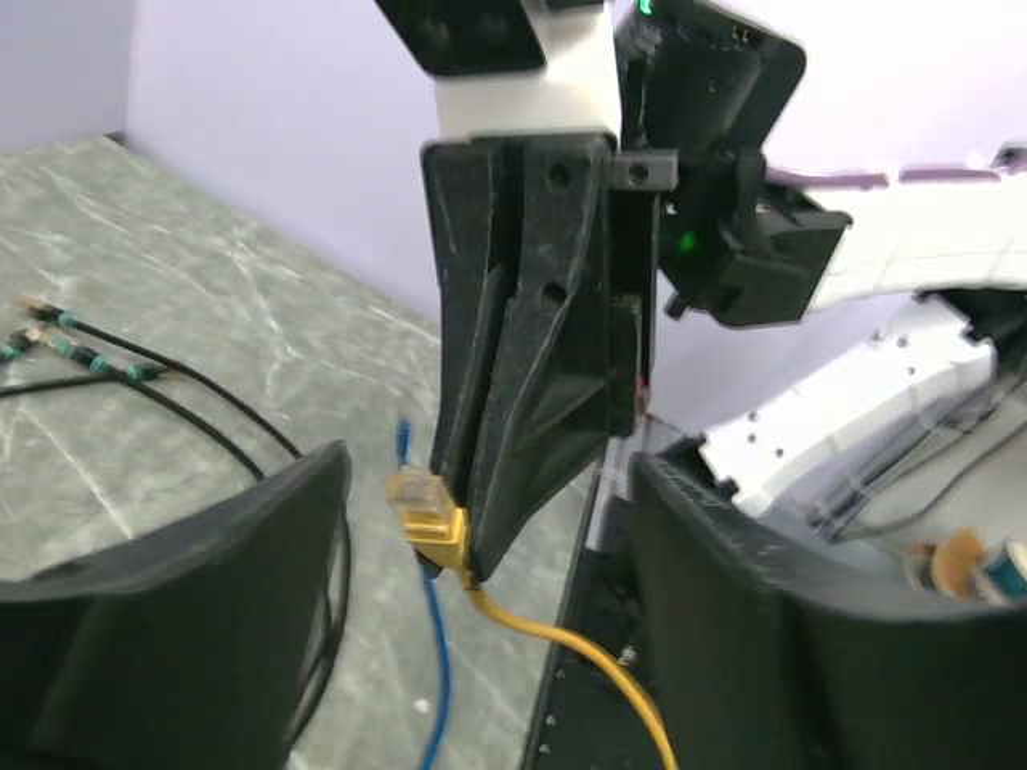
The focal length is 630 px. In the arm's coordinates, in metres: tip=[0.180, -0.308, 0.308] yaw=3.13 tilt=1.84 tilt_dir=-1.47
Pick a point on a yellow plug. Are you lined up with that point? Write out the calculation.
Yellow plug: at (434, 520)
Going straight down, the gripper lands at: (456, 518)
Error right in the picture ≈ -0.007 m
Error up in the picture ≈ -0.006 m
Picture right, in the arm's axes = (cos(yaw), sin(yaw)) = (cos(3.13), sin(3.13)) = (-1.000, 0.012)
Picture up, in the arm's axes = (-sin(yaw), cos(yaw)) = (-0.012, -1.000)
Move = error right * picture right + error up * picture up = -0.007 * (-1.000, 0.012) + (-0.006) * (-0.012, -1.000) = (0.007, 0.006) m
New position = tip + move = (0.180, -0.308) + (0.007, 0.006) = (0.187, -0.302) m
Distance to move = sqrt(0.007^2 + 0.006^2) = 0.009 m
Lined up (within 0.02 m)? 0.009 < 0.02, so yes
